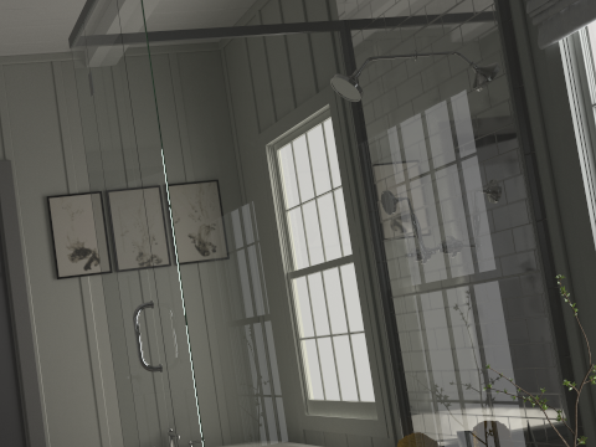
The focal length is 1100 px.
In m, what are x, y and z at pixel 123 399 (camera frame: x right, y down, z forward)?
(-0.66, 0.67, 4.14)

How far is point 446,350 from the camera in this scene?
3.43 m

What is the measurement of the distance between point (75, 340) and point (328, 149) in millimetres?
2939

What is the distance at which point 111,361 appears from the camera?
592 cm

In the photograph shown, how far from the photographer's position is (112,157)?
12.7ft

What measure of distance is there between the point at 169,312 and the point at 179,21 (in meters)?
0.88

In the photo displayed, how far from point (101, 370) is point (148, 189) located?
107 inches

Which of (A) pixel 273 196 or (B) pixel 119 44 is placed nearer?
(A) pixel 273 196

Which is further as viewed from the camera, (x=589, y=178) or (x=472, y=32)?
(x=472, y=32)

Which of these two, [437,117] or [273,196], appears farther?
[437,117]

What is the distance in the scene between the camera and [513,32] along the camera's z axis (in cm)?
363

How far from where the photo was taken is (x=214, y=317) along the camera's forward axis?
10.4 ft

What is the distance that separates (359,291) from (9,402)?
426 centimetres

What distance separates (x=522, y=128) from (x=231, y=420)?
133 centimetres

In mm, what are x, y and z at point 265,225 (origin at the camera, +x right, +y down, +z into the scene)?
(-99, 6, 3277)

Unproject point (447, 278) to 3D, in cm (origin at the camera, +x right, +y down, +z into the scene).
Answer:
(46, 17, 346)

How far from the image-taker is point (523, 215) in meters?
3.58

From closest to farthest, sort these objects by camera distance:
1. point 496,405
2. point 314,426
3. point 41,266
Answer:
point 314,426
point 496,405
point 41,266

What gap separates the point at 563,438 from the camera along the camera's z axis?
321cm

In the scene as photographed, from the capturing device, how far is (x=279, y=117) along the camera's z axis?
3343 mm

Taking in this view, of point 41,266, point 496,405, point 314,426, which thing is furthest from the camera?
point 41,266

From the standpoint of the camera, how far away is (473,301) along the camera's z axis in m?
3.48

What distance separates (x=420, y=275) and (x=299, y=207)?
1.43 feet
